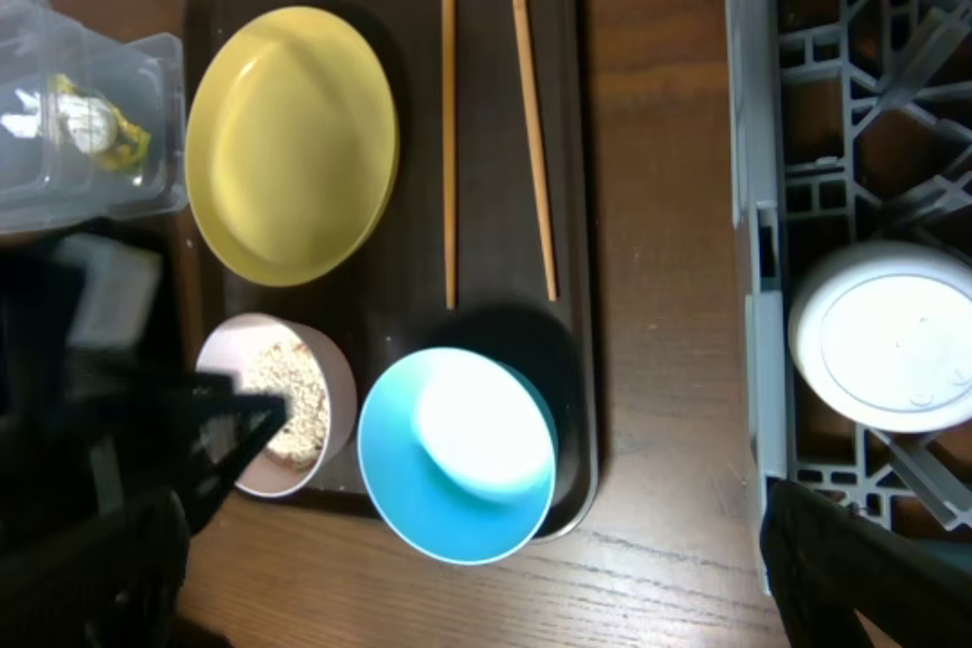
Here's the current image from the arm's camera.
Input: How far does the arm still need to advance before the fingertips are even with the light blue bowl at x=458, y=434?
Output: 23.0 centimeters
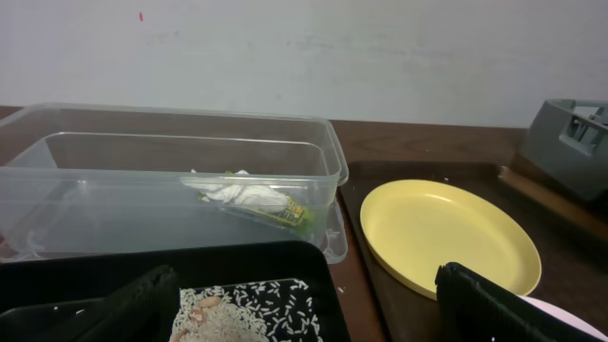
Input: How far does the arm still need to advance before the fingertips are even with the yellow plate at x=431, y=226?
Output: 22.4 centimeters
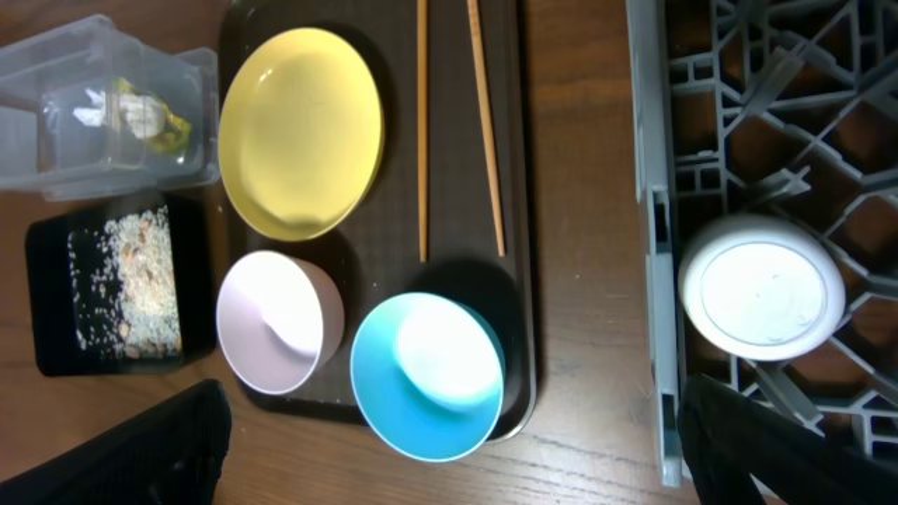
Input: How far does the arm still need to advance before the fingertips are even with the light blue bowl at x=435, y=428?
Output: 18.9 centimeters
